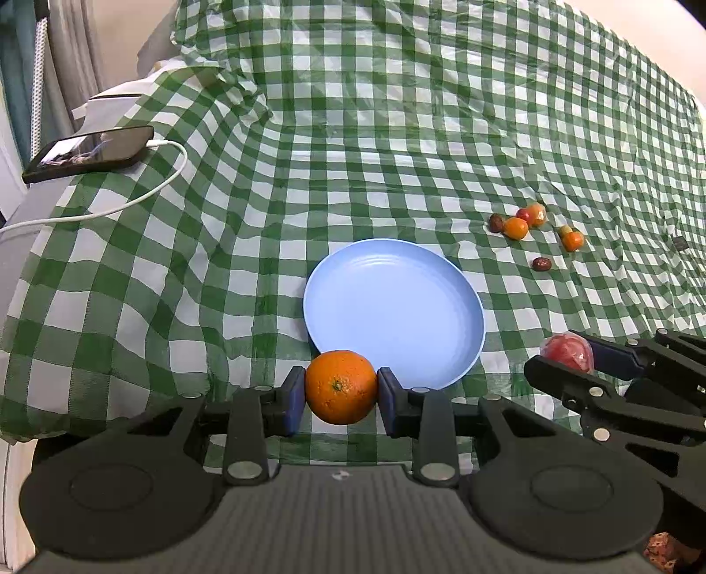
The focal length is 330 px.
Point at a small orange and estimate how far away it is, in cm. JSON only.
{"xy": [516, 228], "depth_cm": 45.6}
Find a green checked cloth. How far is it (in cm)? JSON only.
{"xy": [329, 124], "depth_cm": 58.3}
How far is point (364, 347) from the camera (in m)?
0.333
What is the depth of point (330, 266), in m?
0.375
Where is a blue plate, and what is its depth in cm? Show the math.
Pixel: (391, 301)
Edges: (311, 274), (482, 346)
Size in the image = √((482 - 311)² + (346 - 274)²) = 186 px
True size ≈ 20.1 cm
Distance from the camera = focal length · true size / size in the image = 330 · 20.1 / 186 = 35.7 cm
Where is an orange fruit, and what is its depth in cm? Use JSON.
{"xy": [342, 381], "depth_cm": 13.4}
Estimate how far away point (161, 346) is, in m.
0.236
